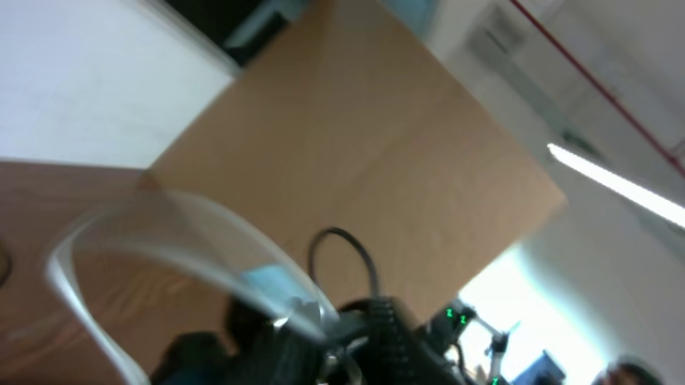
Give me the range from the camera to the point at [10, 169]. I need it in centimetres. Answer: Approximately 59.4 centimetres.
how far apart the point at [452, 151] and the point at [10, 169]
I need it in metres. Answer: Approximately 0.899 metres.
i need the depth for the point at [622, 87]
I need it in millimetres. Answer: Approximately 2703 millimetres.
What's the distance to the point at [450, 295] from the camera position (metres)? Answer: Approximately 0.902 metres.
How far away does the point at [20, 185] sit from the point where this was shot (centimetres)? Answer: Approximately 58.7 centimetres.
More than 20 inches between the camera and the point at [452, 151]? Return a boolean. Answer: True
